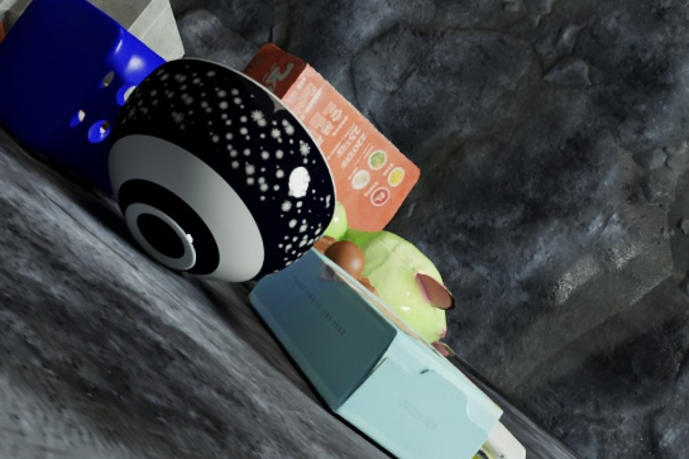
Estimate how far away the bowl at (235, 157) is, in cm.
57.6
